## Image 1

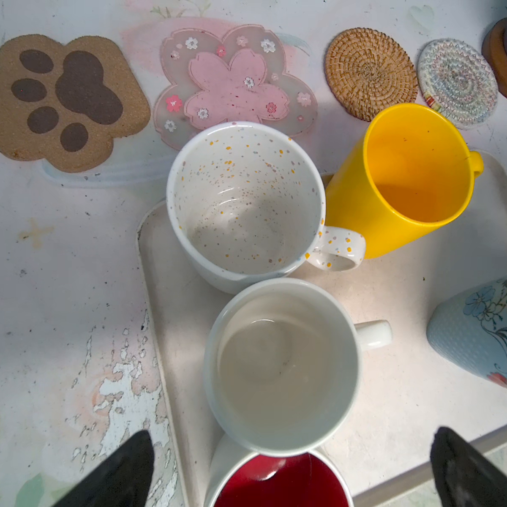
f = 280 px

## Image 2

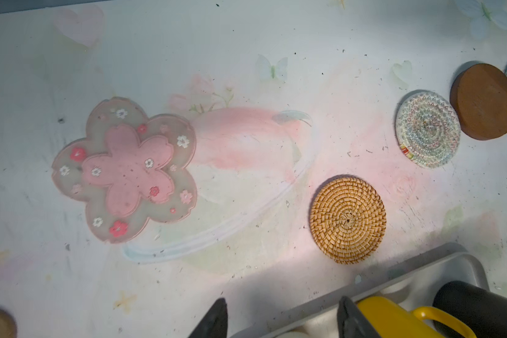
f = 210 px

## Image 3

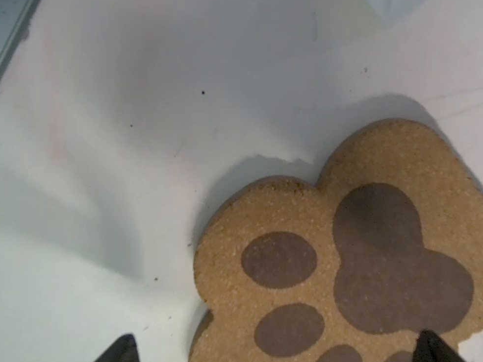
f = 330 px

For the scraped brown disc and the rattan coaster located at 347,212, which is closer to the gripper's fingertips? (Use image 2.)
rattan coaster
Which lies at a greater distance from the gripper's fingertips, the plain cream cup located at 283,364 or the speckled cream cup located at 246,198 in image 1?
speckled cream cup
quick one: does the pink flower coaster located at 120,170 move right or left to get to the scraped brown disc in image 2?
right
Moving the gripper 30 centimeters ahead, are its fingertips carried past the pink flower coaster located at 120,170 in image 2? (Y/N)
Y.
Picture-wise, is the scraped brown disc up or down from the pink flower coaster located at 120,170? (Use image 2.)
up
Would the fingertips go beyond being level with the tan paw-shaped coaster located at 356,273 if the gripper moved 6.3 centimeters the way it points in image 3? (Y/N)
Y.
